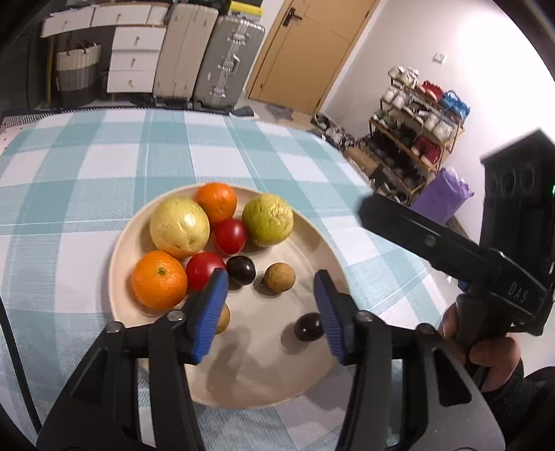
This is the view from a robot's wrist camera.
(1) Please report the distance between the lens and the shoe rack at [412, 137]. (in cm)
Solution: 148 cm
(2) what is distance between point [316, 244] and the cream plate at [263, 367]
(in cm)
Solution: 15 cm
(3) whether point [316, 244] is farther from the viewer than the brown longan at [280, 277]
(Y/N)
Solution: Y
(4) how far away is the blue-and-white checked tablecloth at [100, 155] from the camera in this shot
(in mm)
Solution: 223 mm
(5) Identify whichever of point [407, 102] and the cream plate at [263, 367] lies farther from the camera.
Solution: Point [407, 102]
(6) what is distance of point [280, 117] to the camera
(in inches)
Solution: 82 in
